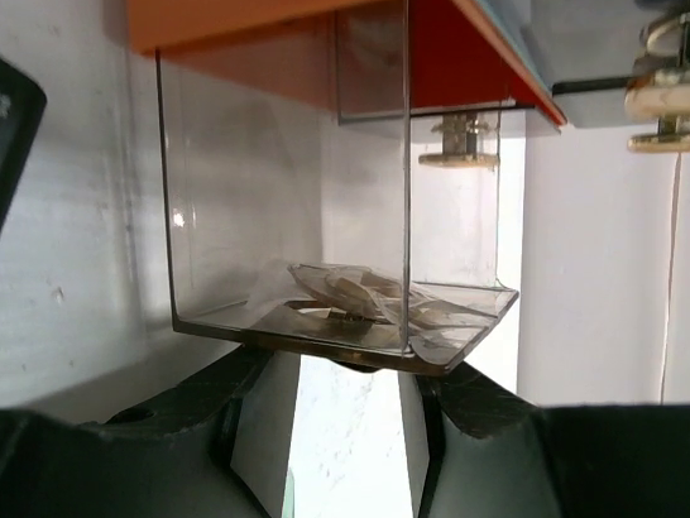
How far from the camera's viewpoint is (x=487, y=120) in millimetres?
164

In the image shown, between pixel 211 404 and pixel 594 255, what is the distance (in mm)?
501

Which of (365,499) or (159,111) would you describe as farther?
(365,499)

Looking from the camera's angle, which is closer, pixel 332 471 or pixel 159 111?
pixel 159 111

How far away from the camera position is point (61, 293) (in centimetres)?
10.1

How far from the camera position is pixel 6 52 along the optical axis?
0.298 feet

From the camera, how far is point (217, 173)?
136 millimetres

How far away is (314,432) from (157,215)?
104 millimetres

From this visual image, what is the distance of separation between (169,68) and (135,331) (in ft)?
0.206

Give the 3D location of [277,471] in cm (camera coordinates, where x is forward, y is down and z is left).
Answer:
(10.5, 4.5, 1.4)

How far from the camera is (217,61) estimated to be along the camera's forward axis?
0.123m

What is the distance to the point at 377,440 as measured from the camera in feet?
0.755

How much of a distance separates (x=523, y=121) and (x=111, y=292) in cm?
13.8

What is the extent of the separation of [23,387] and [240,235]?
66mm

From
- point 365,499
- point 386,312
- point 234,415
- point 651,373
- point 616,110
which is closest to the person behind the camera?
point 234,415

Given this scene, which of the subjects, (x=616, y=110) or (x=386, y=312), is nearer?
(x=386, y=312)

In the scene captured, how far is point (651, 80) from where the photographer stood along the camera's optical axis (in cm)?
8.1

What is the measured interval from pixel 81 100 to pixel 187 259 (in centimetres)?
4.4

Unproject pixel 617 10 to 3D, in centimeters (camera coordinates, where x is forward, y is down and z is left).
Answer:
(8.1, -4.2, -4.6)

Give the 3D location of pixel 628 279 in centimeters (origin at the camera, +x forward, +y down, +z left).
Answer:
(48.0, 2.1, -28.4)

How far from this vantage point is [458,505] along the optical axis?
5.8cm

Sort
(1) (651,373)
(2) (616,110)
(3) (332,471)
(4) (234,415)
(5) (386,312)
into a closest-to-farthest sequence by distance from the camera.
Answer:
(4) (234,415)
(5) (386,312)
(2) (616,110)
(3) (332,471)
(1) (651,373)

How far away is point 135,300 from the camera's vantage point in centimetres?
11.6
